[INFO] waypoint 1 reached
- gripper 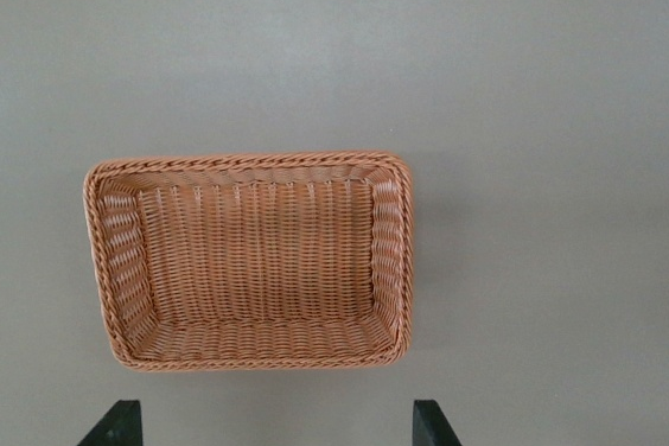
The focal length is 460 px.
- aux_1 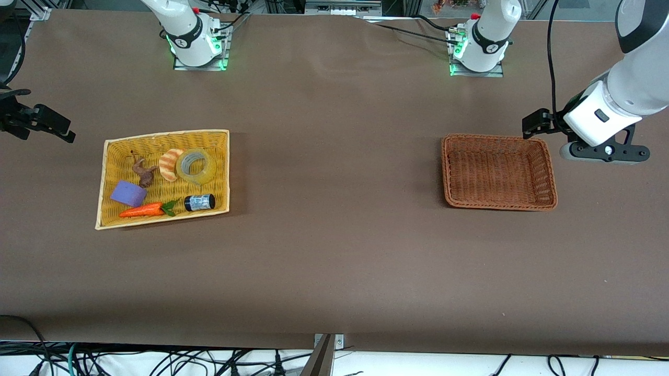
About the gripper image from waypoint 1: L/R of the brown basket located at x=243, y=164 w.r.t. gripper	Left.
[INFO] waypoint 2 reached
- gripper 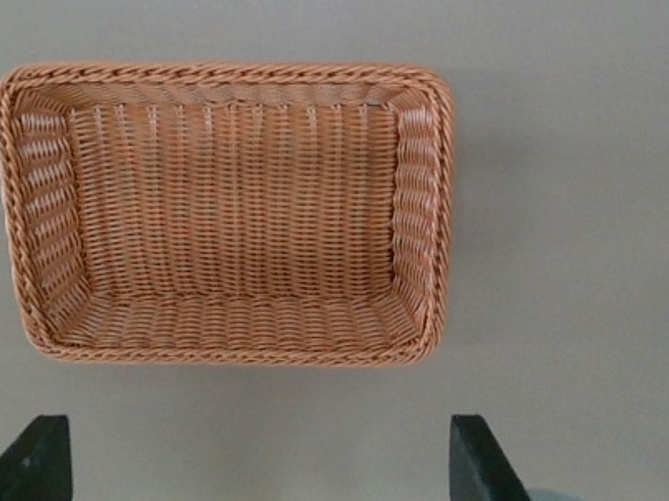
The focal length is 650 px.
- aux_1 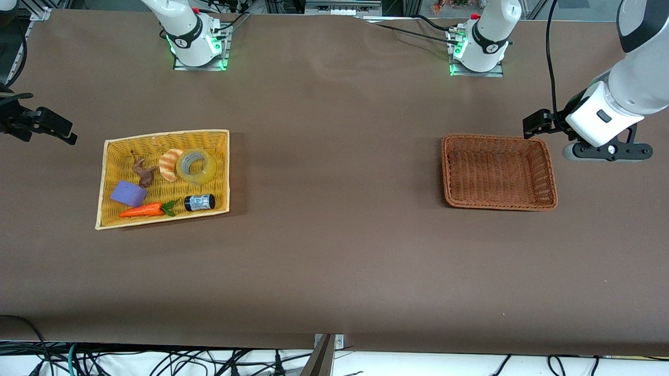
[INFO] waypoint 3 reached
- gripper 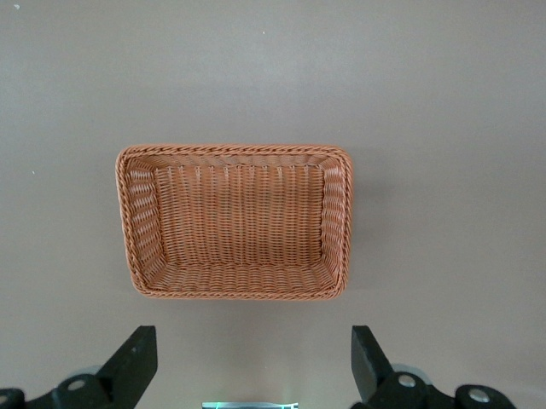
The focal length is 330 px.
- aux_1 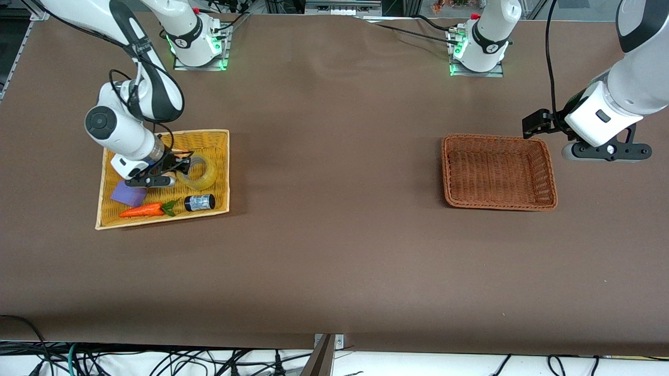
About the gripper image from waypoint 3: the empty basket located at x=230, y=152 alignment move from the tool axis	Left 5.4 cm and up 11.3 cm.
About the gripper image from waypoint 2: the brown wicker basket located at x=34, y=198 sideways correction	Left 20.2 cm.
